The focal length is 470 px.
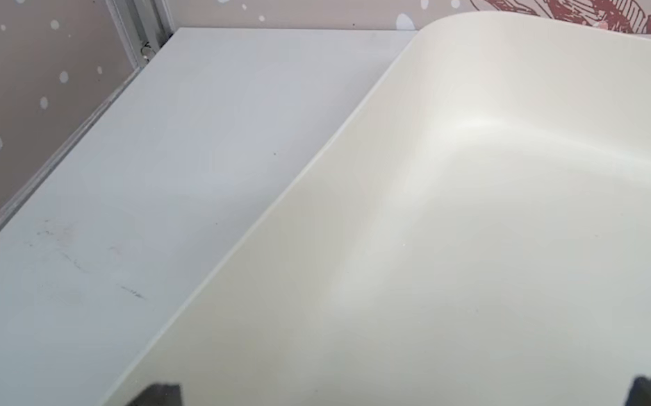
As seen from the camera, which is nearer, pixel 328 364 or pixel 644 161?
pixel 328 364

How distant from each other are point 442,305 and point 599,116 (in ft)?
0.512

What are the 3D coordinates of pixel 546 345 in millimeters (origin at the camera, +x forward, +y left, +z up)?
(203, -99, -59)

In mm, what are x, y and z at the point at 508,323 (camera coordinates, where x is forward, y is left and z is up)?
(213, -85, -52)

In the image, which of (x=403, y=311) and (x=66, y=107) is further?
(x=66, y=107)

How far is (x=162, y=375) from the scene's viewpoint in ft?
0.501

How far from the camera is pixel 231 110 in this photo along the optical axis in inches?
14.40

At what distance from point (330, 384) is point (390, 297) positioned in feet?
0.153

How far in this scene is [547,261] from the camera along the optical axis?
23.0 centimetres

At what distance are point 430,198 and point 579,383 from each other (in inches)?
4.69

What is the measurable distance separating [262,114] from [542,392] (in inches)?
9.92

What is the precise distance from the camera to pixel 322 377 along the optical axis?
8.47 inches

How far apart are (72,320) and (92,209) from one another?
74mm

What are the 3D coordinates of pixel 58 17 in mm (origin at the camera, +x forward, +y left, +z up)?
(422, 222, 150)

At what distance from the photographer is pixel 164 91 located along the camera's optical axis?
1.286ft

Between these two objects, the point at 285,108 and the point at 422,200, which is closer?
the point at 422,200

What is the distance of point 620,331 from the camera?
0.201m

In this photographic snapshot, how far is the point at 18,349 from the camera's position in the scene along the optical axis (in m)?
0.252

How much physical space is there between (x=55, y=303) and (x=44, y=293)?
0.42 inches

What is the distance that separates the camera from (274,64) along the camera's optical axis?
15.94 inches

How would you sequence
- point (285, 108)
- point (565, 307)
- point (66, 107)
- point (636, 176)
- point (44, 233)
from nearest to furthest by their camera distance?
point (565, 307) → point (636, 176) → point (44, 233) → point (285, 108) → point (66, 107)

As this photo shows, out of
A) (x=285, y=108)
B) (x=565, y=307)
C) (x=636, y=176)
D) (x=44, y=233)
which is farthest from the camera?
(x=285, y=108)

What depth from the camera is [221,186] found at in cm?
30.9
